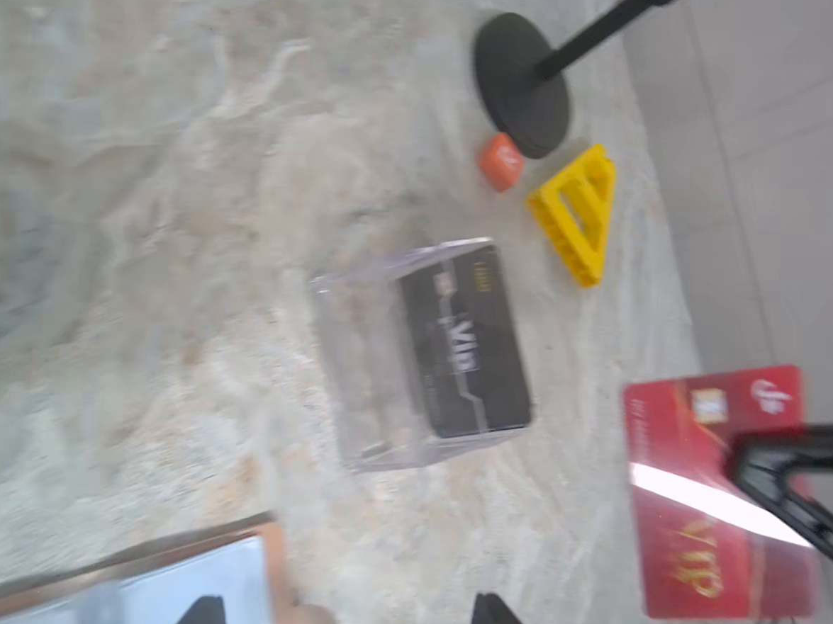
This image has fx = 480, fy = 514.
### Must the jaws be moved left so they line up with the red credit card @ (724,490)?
No.

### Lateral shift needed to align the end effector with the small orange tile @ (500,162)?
Right by 11.8 centimetres.

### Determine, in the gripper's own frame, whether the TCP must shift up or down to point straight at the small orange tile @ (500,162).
Up.

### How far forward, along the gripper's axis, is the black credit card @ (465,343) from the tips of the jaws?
16.2 centimetres.

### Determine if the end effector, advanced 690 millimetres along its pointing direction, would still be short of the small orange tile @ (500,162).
No.

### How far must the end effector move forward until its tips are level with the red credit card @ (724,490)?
7.5 centimetres.

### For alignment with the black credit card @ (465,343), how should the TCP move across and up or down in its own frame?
Right by 6.2 centimetres and down by 2.6 centimetres.

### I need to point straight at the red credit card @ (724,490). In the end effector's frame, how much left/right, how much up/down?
Right by 14.4 centimetres and down by 4.1 centimetres.

